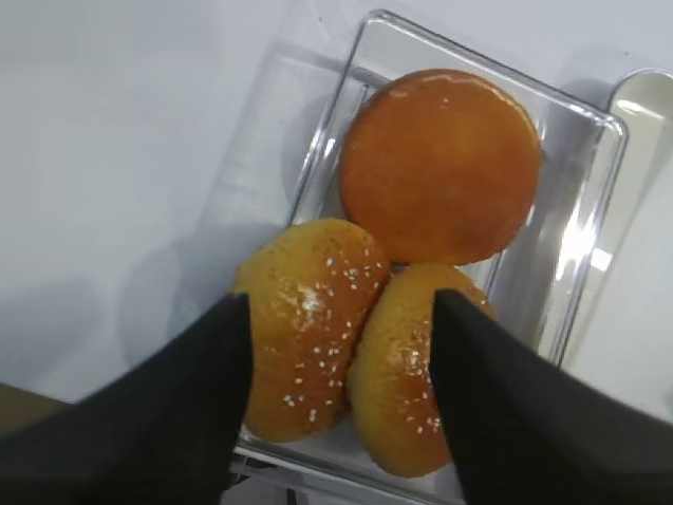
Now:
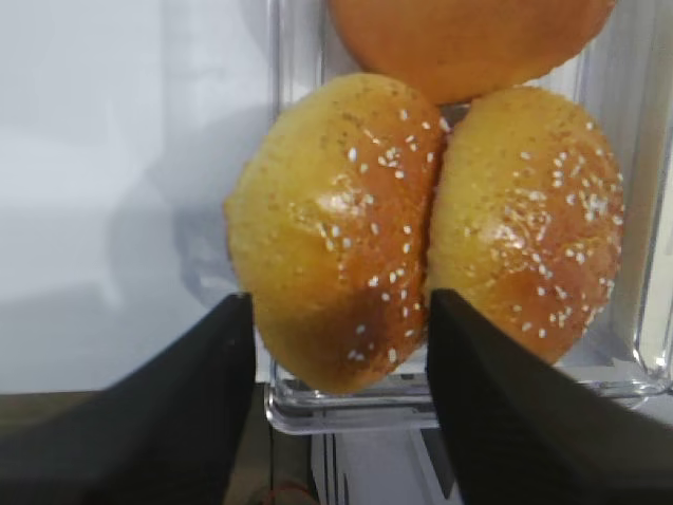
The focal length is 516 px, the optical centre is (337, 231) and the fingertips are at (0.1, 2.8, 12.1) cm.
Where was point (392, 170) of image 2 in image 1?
[350, 282]
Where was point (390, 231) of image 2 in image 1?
[337, 320]
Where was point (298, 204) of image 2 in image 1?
[287, 279]
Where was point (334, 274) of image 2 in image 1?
[294, 333]
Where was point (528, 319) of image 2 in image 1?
[412, 414]
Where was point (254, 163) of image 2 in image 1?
[266, 247]
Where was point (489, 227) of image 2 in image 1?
[401, 339]
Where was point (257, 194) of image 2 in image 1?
[263, 266]
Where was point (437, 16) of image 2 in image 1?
[403, 204]
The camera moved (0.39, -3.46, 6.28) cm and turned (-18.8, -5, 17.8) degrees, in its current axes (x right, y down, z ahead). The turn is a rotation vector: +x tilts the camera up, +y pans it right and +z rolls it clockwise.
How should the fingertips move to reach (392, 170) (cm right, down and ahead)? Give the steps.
Same point in image 1: (350, 282)
Lens distortion: small
With the camera's turn undone = (350, 282) rotated by (18.8, 5, -17.8) degrees = (384, 99)
Shift in y = 99 - 170 = -71 px
Pixels from centre = 99 - 231 = -132 px
Depth = (focal length × move down - pixels from centre × move ahead) / shift = (516 × (-3.46) - (-132) × 6.28) / (-71) = (-1785.36 - (-828.96)) / (-71) = -956.4 / (-71) = 13.5 cm
Right of the camera = (x - centre x) × depth / focal length = (392 - 337) × 13.5 / 516 = 1.4 cm
Down from the camera = (y - centre y) × depth / focal length = (170 - 231) × 13.5 / 516 = -1.6 cm
From the fingertips = (right, down, depth) - fingertips = (1.4, -1.6, 13.5) - (0.1, 2.8, 12.1) = (1.3, -4.4, 1.4) cm
Between the fingers? no
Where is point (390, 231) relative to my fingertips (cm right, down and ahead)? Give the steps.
Same point in image 1: (337, 320)
Lens distortion: small
With the camera's turn undone = (337, 320) rotated by (18.8, 5, -17.8) degrees = (383, 140)
Shift in y = 140 - 231 = -91 px
Pixels from centre = 140 - 231 = -91 px
Depth = (focal length × move down - pixels from centre × move ahead) / shift = (516 × (-3.46) - (-91) × 6.28) / (-91) = (-1785.36 - (-571.48)) / (-91) = -1213.88 / (-91) = 13.3 cm
Right of the camera = (x - centre x) × depth / focal length = (390 - 337) × 13.3 / 516 = 1.4 cm
Down from the camera = (y - centre y) × depth / focal length = (231 - 231) × 13.3 / 516 = 0.0 cm
From the fingertips = (right, down, depth) - fingertips = (1.4, 0.0, 13.3) - (0.1, 2.8, 12.1) = (1.3, -2.8, 1.2) cm
Between the fingers? no
